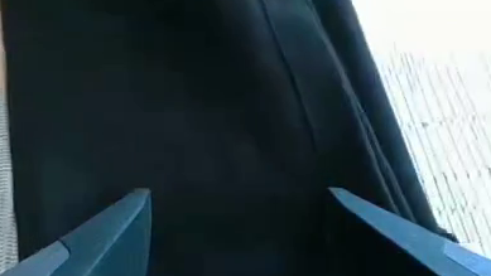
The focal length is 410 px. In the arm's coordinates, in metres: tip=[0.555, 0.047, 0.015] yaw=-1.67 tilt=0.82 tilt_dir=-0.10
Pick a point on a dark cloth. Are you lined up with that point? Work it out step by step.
Dark cloth: pixel (181, 125)
Going straight down, the gripper lands at: (240, 218)
Error right in the picture ≈ -0.018 m
Error up in the picture ≈ 0.029 m
Picture right, in the arm's axes = (cos(yaw), sin(yaw)) = (cos(-1.67), sin(-1.67)) = (-0.099, -0.995)
Picture up, in the arm's axes = (-sin(yaw), cos(yaw)) = (0.995, -0.099)
Move = error right × picture right + error up × picture up = -0.018 × (-0.099, -0.995) + 0.029 × (0.995, -0.099) = (0.031, 0.015) m
Target = tip + move = (0.555, 0.047) + (0.031, 0.015) = (0.586, 0.062) m
Distance to move = √(0.031² + 0.015²) = 0.034 m
Lined up (within 0.02 m)? 0.034 ≥ 0.02, so no
